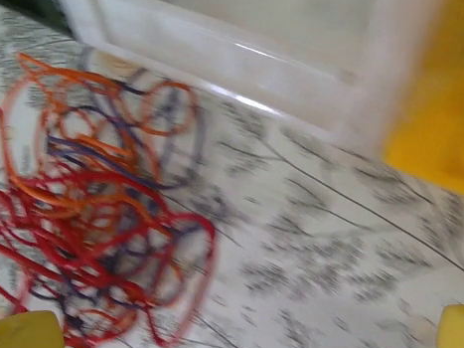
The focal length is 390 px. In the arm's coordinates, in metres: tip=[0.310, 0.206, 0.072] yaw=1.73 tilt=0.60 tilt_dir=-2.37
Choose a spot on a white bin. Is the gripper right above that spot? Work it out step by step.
White bin: pixel (224, 49)
Going straight down, the gripper lands at: (305, 276)
Gap right in the image ≈ -0.017 m
Gap up in the image ≈ 0.080 m
Image right, in the arm's axes = (cos(yaw), sin(yaw)) = (cos(1.73), sin(1.73)) = (-0.159, 0.987)
Image up, in the arm's axes = (-sin(yaw), cos(yaw)) = (-0.987, -0.159)
Move = gap right · image right + gap up · image up = -0.017 · (-0.159, 0.987) + 0.080 · (-0.987, -0.159) = (-0.076, -0.029) m
Target = tip + move = (0.310, 0.206) + (-0.076, -0.029) = (0.234, 0.177) m
Length of the move = √((-0.076)² + (-0.029)²) = 0.081 m
Lined up (within 0.02 m)? 0.081 ≥ 0.02, so no
